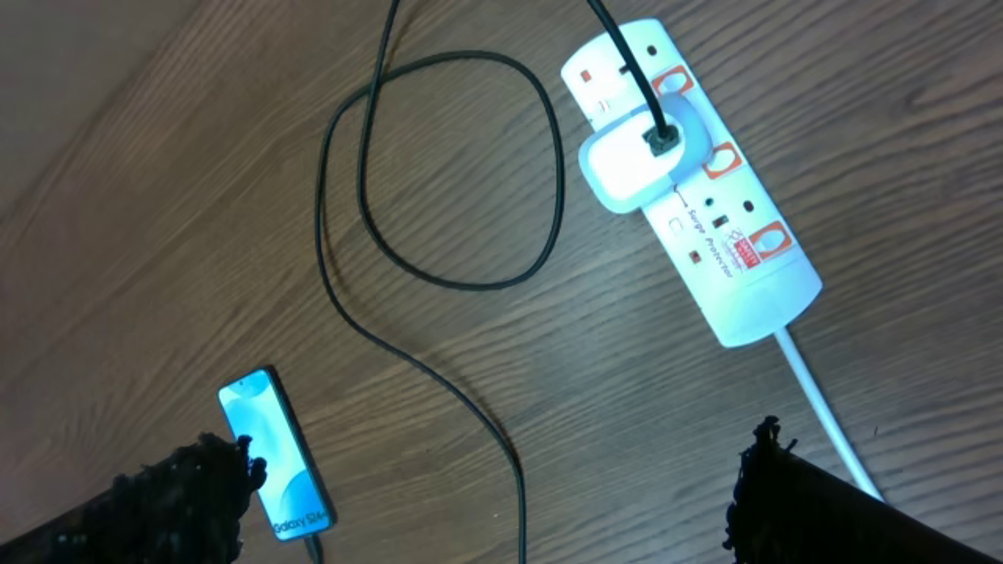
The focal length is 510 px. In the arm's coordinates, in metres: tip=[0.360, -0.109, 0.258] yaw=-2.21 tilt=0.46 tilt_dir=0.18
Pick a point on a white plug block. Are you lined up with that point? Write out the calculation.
White plug block: at (723, 229)
Where the gripper would land: (633, 289)
Gap right in the picture ≈ 0.051 m
Gap up in the picture ≈ 0.042 m
Picture right, in the arm's axes = (cos(yaw), sin(yaw)) = (cos(-2.21), sin(-2.21)) = (-0.597, -0.803)
Picture up, in the arm's axes = (-sin(yaw), cos(yaw)) = (0.803, -0.597)
Move = gap right × picture right + gap up × picture up = 0.051 × (-0.597, -0.803) + 0.042 × (0.803, -0.597) = (0.003, -0.066) m
Goal = tip + move = (0.360, -0.109) + (0.003, -0.066) = (0.363, -0.175) m
Length of the move = √(0.003² + (-0.066)²) = 0.066 m
Lined up (within 0.02 m)? 0.066 ≥ 0.02, so no
